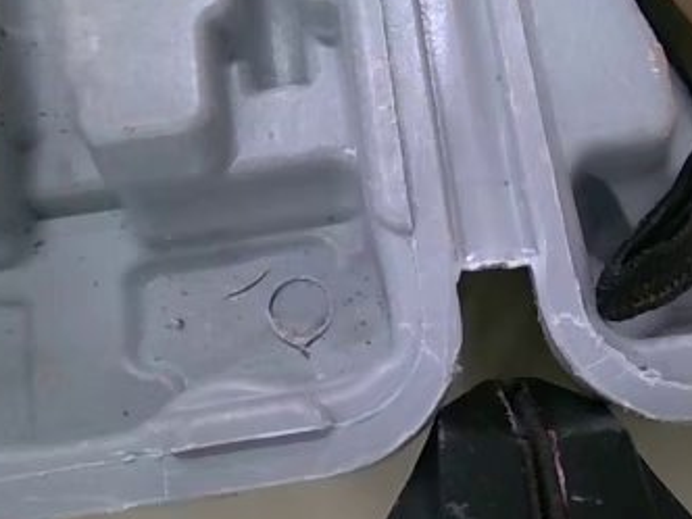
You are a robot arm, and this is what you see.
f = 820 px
| camera-to-pixel x=240, y=155 distance | 104 millimeters. |
| camera-to-pixel x=132, y=192 distance | 108 millimeters. |
| camera-to-pixel x=376, y=128 distance | 92 millimeters. |
